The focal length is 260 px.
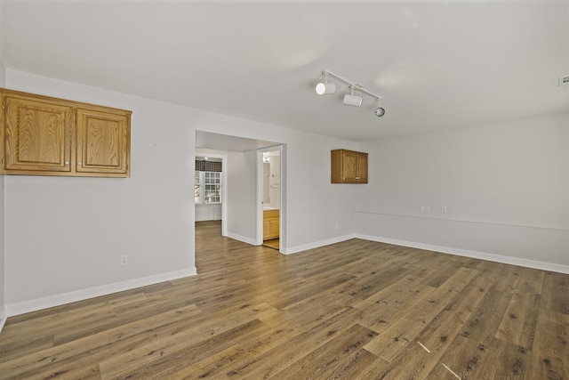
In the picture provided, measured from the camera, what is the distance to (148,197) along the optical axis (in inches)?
136

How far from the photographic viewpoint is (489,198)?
4.79 m

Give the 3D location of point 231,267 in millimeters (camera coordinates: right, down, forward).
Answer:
(-881, 1288, 4262)

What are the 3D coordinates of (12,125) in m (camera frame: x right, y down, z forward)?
(-2.63, -0.63, 2.48)

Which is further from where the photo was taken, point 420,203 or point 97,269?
point 420,203

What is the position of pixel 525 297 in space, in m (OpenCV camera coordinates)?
(2.96, 1.32, 3.14)

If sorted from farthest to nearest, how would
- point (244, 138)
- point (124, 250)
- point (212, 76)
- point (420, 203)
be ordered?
1. point (420, 203)
2. point (244, 138)
3. point (124, 250)
4. point (212, 76)

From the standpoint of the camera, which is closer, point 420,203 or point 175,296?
point 175,296

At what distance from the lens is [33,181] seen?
273 centimetres

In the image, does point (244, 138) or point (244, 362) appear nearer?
point (244, 362)

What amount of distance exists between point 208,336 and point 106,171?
2218 millimetres

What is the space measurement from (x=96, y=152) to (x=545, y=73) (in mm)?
4945

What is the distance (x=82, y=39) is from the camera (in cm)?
207

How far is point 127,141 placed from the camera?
10.4ft

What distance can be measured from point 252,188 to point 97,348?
4.10 m

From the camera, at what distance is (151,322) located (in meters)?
2.54

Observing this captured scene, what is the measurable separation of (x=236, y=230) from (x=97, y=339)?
4230 mm

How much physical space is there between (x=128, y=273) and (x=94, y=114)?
200 centimetres

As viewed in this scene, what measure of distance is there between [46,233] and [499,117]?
6612 mm

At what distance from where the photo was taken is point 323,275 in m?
3.91

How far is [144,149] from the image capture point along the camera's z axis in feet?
11.2

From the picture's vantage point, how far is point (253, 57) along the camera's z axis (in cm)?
232

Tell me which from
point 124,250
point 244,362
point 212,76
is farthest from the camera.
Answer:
point 124,250
